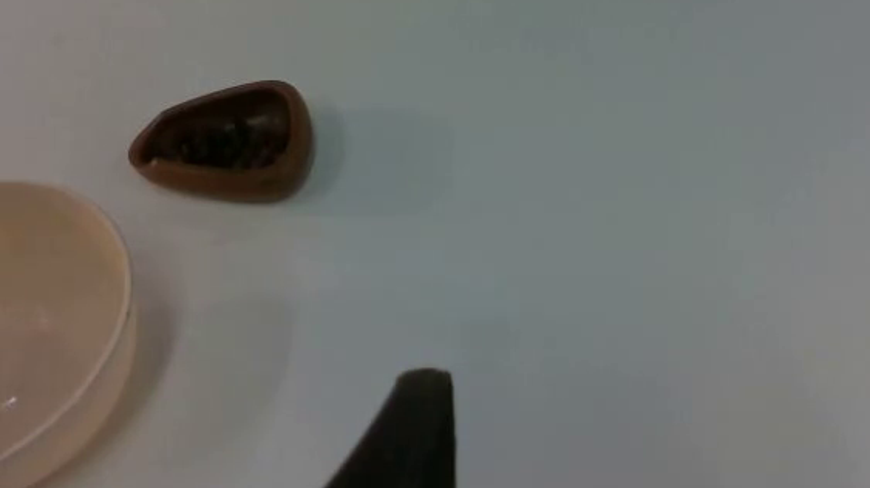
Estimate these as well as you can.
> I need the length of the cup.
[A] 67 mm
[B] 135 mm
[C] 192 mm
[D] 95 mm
D
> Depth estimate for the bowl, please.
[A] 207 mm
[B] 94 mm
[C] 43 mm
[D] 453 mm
D
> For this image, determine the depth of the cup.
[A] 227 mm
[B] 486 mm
B
